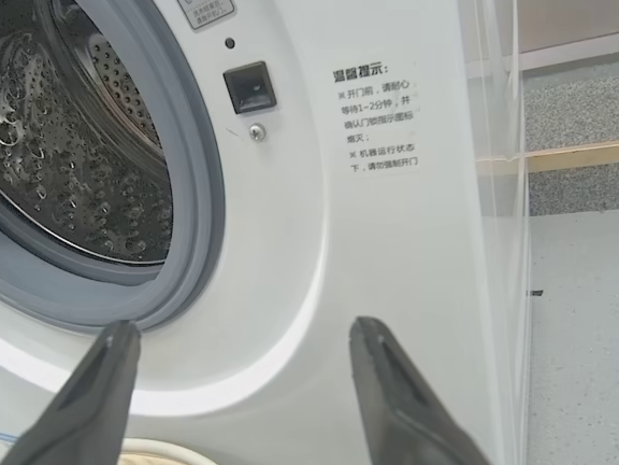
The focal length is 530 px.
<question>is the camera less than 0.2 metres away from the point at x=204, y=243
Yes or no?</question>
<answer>no</answer>
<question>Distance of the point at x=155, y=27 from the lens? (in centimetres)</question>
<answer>25.9</answer>
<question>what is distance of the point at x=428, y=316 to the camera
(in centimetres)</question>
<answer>28.6</answer>
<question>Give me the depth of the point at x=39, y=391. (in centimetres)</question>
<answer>49.6</answer>
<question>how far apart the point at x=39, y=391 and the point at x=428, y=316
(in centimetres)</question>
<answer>41.1</answer>
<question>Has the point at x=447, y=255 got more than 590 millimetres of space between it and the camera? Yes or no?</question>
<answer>no</answer>
